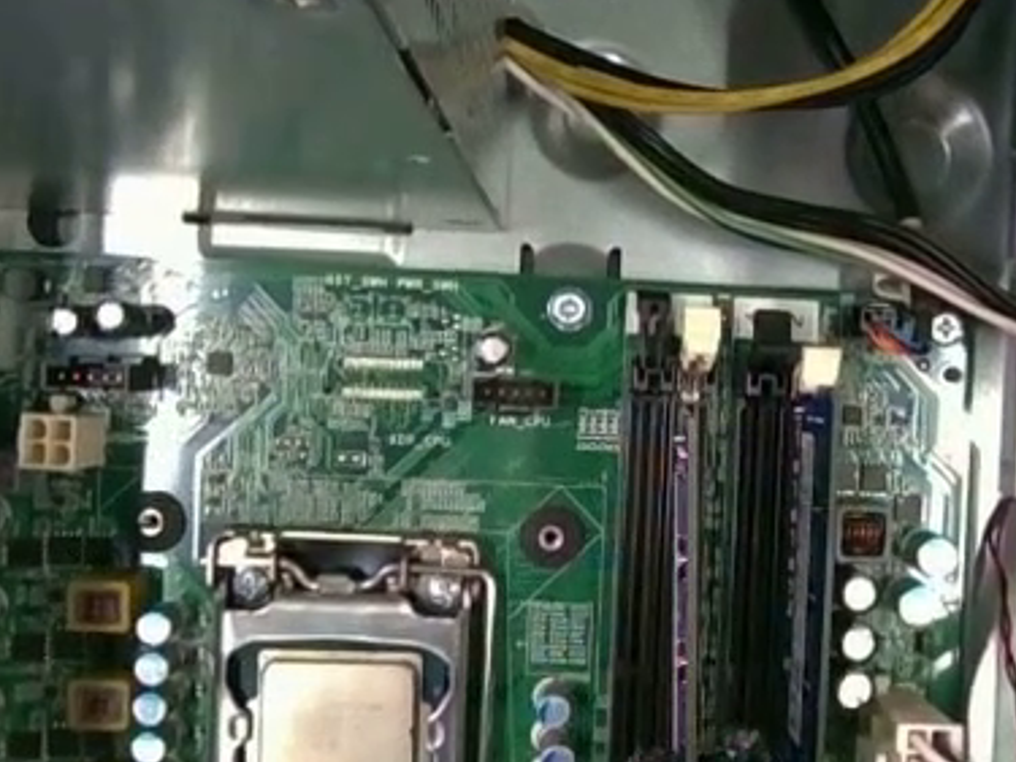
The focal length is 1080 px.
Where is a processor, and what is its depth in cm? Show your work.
Pixel: (342, 741)
Endpoints: (256, 735), (422, 742)
Size in pixels = sqrt((422 - 256)**2 + (742 - 735)**2) = 166 px
Actual size ~ 3.0 cm
Depth = focal length * actual size / size in pixels = 1080 * 3.0 / 166 = 19.5 cm
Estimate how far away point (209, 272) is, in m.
0.20
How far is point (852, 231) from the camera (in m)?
0.20
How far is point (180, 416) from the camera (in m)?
0.20
